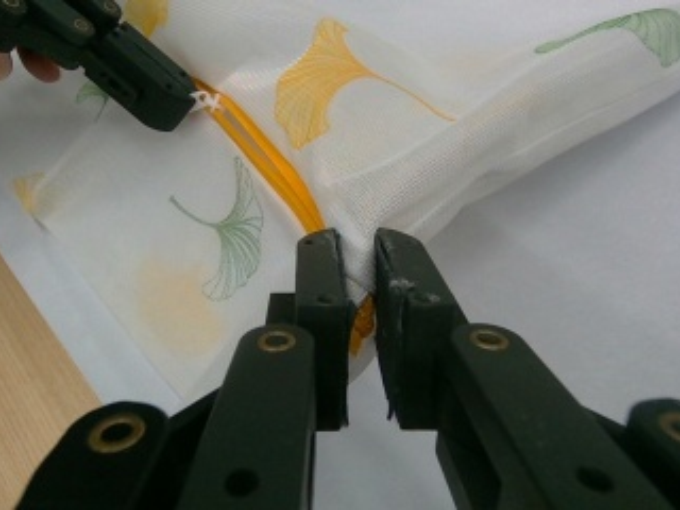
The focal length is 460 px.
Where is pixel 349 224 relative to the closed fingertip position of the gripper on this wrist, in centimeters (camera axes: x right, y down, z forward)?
(-0.4, -1.4, 0.3)

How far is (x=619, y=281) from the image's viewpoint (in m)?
0.155

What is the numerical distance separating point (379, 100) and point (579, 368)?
4.43 inches

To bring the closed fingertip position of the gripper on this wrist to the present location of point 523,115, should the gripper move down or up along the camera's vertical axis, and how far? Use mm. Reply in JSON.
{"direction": "up", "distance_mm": 48}

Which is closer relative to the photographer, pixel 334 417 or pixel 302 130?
pixel 334 417

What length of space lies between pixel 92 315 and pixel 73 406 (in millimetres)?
38

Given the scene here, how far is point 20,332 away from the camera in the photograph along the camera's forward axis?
210 mm

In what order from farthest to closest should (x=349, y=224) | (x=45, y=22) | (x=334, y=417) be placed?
(x=45, y=22)
(x=349, y=224)
(x=334, y=417)

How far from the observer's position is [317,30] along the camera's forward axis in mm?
186

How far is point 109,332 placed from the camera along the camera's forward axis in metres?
0.194

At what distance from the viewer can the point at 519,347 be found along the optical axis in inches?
2.73

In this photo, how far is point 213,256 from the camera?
18.8 centimetres

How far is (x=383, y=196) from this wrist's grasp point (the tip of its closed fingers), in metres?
0.022

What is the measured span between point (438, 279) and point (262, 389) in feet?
0.127

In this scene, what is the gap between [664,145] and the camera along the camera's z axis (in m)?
0.170

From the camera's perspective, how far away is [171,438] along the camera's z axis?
0.058 m

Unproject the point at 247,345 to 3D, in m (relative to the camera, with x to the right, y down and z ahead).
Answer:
(-0.014, 0.014, 0.070)

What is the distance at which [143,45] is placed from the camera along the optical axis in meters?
0.190

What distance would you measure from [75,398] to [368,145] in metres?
0.158

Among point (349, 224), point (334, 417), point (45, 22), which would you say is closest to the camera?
point (334, 417)

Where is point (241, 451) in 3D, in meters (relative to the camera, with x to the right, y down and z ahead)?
(-0.011, 0.022, 0.051)

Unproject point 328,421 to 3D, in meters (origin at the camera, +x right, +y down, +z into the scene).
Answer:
(-0.002, 0.029, 0.080)

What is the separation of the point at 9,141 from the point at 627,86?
0.307 metres

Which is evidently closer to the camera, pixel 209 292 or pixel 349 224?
pixel 349 224

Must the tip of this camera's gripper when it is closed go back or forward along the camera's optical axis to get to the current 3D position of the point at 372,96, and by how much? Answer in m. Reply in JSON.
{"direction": "forward", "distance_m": 0.056}

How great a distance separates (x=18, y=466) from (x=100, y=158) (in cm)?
14.4

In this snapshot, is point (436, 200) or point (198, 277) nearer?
point (436, 200)
